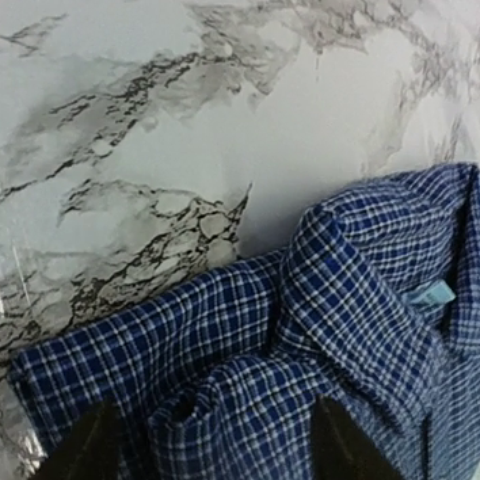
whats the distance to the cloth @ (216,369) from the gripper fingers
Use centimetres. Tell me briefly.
3.0 cm from the fingertips.
